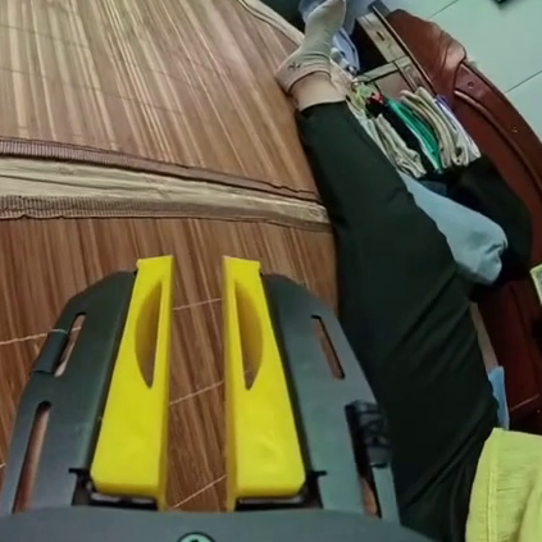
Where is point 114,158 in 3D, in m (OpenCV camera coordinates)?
(-0.140, -0.105, 0.299)

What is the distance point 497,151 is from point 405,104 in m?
0.704

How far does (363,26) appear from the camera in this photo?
1.862 m

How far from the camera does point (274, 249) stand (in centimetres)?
45.8

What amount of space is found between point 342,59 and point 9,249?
1919 mm

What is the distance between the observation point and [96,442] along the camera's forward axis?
6.2 cm

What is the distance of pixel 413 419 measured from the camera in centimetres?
46.5

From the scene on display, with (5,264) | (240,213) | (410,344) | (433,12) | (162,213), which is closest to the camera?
(5,264)

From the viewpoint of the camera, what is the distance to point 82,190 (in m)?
0.255

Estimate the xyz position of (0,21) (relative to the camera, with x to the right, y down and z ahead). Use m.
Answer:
(-0.259, -0.261, 0.243)

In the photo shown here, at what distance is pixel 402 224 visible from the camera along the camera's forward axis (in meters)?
0.607

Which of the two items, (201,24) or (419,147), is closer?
(201,24)

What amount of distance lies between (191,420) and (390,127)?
1.394 meters

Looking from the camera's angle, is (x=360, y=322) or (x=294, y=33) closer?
(x=360, y=322)

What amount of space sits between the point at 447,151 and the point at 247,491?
1450 mm

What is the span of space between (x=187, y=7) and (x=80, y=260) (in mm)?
662

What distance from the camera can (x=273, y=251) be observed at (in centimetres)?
45.5

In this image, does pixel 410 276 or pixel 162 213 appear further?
pixel 410 276

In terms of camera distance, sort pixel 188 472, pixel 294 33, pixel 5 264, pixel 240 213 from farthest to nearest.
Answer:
pixel 294 33
pixel 240 213
pixel 188 472
pixel 5 264

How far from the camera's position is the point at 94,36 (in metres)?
0.352

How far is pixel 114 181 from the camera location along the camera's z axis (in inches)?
11.30

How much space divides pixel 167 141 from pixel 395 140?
46.85 inches

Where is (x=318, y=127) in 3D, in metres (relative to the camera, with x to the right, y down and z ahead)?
(0.112, -0.312, 0.765)
